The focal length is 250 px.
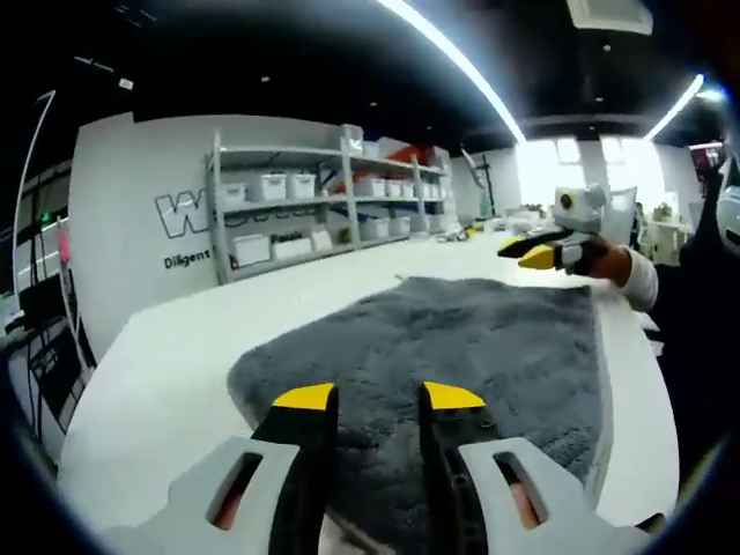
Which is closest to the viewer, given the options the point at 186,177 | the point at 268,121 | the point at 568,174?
the point at 186,177

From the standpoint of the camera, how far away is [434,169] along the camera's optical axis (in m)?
4.153

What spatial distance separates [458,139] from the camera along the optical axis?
459.0 cm

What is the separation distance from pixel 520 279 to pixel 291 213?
285.6cm

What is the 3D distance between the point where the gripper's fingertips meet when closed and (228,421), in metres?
0.141

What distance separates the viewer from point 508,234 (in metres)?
1.277

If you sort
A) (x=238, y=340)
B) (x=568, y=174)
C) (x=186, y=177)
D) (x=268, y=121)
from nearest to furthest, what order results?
(x=238, y=340)
(x=186, y=177)
(x=268, y=121)
(x=568, y=174)

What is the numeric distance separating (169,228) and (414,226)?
347.9 centimetres

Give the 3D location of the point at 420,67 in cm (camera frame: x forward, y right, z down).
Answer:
(214.2, 56.1, -255.2)

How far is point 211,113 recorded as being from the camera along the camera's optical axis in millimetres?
1921

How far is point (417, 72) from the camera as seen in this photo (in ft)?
7.336

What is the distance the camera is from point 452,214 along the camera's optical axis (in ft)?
16.859

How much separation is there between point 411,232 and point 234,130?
301.4 centimetres

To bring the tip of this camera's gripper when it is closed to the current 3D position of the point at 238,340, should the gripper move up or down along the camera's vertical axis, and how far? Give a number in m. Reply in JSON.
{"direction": "down", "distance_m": 0.045}

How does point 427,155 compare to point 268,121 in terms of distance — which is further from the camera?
point 427,155

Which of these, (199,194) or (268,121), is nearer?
(199,194)

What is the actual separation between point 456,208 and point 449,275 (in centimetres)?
544.3

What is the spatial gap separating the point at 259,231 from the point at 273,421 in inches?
112.28

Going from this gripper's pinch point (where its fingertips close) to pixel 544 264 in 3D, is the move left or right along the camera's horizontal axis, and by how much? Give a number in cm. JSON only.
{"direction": "right", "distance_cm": 21.0}

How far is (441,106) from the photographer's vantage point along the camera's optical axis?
3175 mm

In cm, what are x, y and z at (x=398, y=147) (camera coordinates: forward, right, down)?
(434.4, 47.3, -255.0)

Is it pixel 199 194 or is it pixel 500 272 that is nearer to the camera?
pixel 500 272

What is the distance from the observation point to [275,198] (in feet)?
6.735

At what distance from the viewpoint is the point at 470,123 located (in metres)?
3.782

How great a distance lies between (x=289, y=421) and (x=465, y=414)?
0.069 metres

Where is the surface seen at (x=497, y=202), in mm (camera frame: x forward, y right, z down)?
(5186, 2964, -1784)

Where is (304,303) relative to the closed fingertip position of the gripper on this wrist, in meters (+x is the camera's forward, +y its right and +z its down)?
(0.358, -0.138, 0.002)
